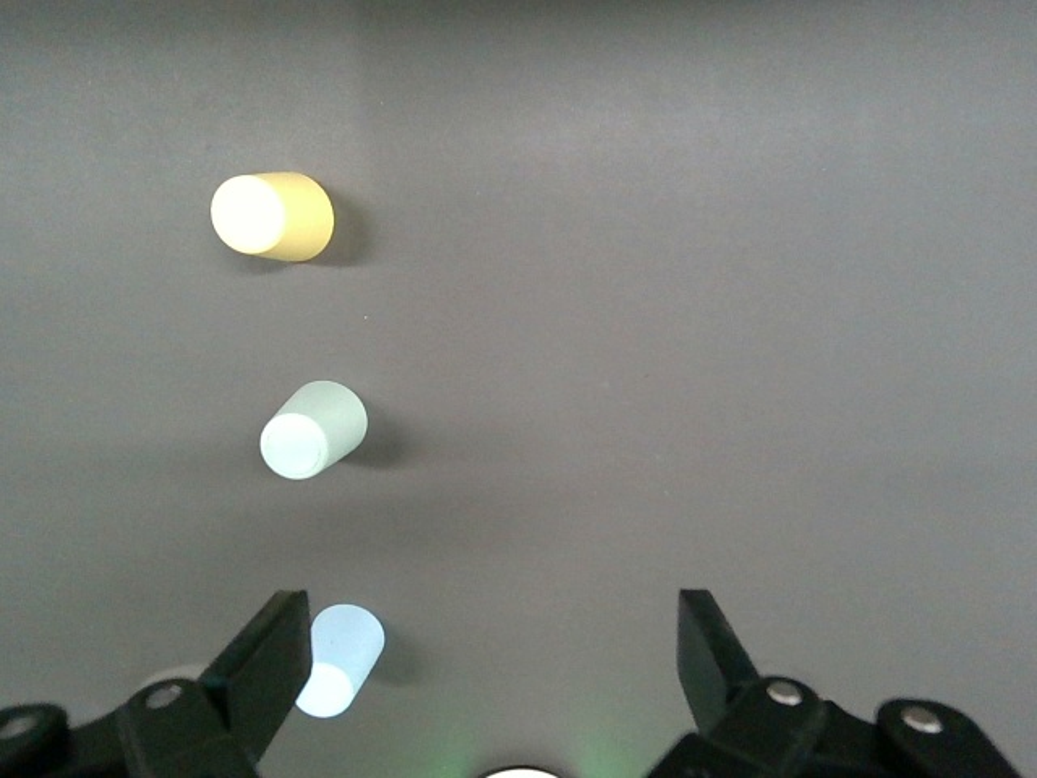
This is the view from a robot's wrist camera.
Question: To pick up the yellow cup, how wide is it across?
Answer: 63 mm

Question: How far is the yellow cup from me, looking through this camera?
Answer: 464 mm

